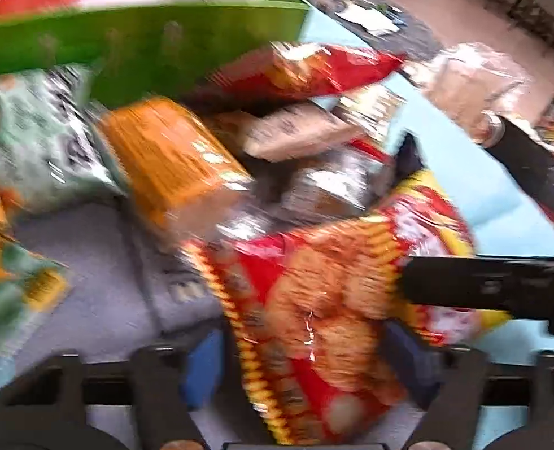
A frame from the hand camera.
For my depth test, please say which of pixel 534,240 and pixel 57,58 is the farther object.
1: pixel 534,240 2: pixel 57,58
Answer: 1
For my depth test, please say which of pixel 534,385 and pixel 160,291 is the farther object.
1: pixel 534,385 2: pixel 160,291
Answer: 2
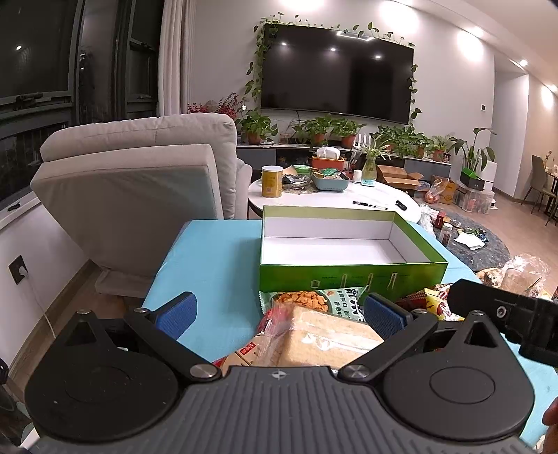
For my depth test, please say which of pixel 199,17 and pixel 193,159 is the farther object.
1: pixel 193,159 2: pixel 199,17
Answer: 2
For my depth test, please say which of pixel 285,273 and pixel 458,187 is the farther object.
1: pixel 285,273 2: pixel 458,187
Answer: 2
